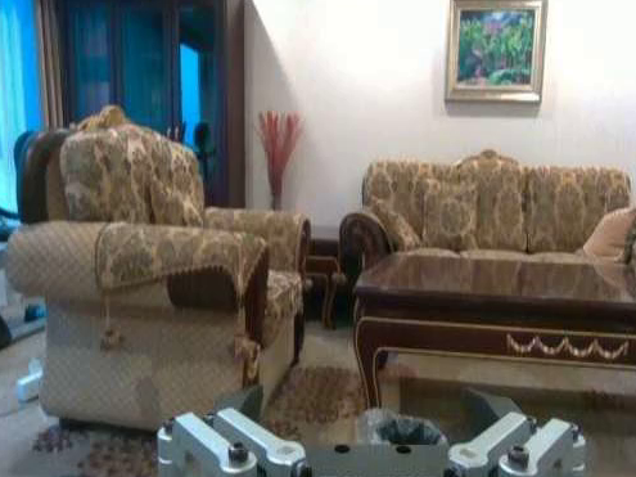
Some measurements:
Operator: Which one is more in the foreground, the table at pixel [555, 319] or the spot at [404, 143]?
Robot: the table at pixel [555, 319]
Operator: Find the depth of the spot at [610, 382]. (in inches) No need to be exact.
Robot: 88 in
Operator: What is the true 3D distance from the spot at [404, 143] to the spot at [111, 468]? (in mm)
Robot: 2851 mm
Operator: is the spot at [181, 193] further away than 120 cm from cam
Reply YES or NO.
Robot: YES
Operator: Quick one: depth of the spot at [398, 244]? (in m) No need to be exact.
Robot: 2.85 m
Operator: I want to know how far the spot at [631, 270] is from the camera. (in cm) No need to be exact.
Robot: 220 cm
